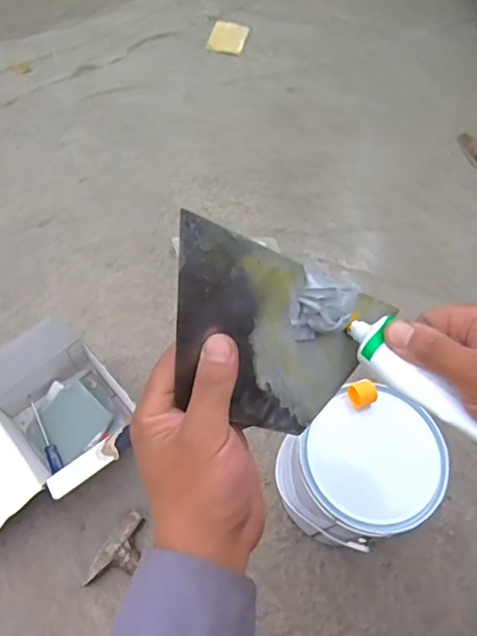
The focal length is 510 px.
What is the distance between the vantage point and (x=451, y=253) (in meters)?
0.860

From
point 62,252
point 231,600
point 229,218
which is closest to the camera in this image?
point 231,600

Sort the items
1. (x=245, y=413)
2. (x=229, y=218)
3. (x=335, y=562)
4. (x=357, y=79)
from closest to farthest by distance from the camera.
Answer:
(x=245, y=413)
(x=335, y=562)
(x=229, y=218)
(x=357, y=79)

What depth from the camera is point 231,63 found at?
1.047m

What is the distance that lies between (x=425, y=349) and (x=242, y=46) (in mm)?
980

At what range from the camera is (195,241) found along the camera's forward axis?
0.277 metres

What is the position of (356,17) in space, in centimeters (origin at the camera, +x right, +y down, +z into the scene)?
(26.8, -68.4, 115.1)

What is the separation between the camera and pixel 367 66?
1065mm

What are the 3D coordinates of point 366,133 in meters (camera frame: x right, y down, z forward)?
(0.245, -0.353, 0.968)

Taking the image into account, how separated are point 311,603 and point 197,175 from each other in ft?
2.256

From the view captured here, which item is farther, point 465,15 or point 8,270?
point 465,15

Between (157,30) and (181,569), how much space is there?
1138 millimetres

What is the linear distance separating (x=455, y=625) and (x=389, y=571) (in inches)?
3.54

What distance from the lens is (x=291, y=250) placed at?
0.856 m

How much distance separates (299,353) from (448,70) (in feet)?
3.240

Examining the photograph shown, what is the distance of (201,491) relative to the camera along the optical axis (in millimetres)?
264

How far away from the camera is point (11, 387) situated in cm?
60.6

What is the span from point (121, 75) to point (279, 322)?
2.898 feet

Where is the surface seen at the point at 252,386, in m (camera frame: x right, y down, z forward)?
(0.009, 0.044, 0.323)

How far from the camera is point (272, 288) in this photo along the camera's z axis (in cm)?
30.6

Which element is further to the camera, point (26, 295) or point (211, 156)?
point (211, 156)

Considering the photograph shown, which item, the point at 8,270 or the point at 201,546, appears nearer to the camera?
the point at 201,546

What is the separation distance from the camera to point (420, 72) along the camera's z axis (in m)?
1.054
